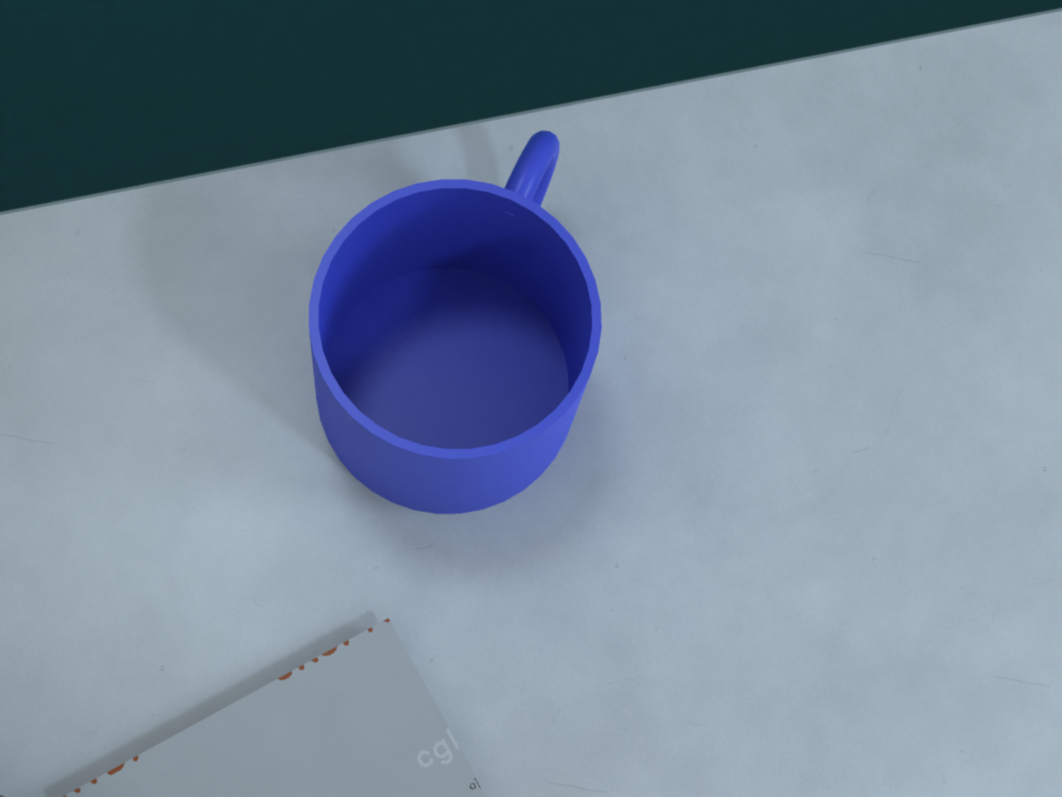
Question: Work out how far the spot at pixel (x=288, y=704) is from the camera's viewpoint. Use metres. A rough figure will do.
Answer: 0.65

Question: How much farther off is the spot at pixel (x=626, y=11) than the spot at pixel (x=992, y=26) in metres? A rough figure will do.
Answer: 0.77

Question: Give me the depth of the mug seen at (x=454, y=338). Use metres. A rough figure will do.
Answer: 0.70

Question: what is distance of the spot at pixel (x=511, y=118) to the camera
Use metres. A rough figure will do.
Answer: 0.73

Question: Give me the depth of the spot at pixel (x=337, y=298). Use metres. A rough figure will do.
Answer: 0.66

